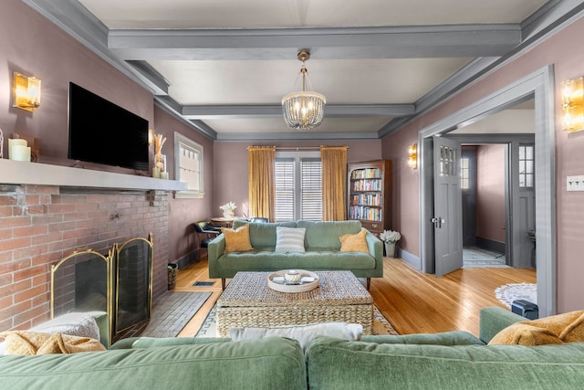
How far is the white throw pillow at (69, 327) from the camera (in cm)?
129.5
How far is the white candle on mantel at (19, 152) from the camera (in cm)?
163.2
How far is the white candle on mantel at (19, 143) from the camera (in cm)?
164.1
